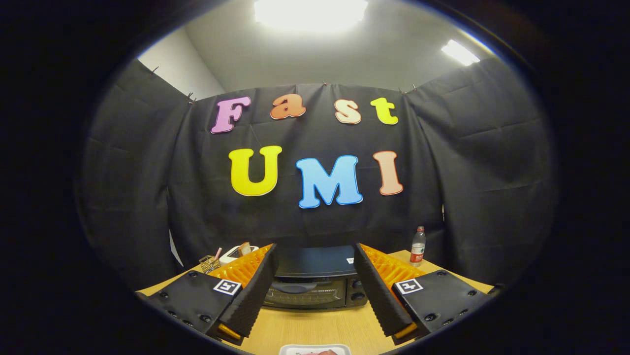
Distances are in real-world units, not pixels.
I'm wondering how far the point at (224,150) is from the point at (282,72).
about 1741 mm

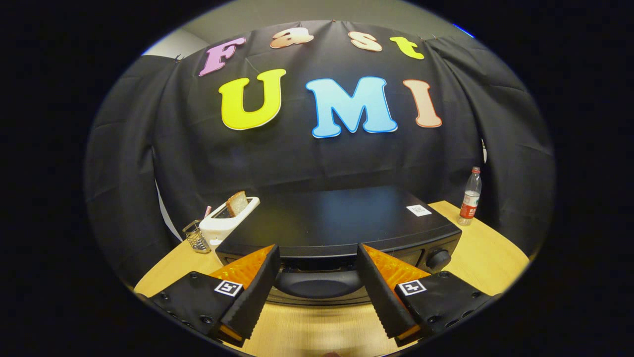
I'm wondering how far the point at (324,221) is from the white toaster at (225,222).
about 220 mm

